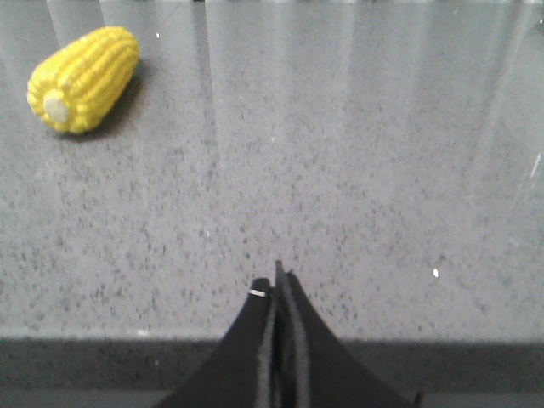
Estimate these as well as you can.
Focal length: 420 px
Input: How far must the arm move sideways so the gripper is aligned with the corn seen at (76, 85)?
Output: left 13.1 cm
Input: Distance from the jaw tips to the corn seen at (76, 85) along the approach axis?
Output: 18.7 cm
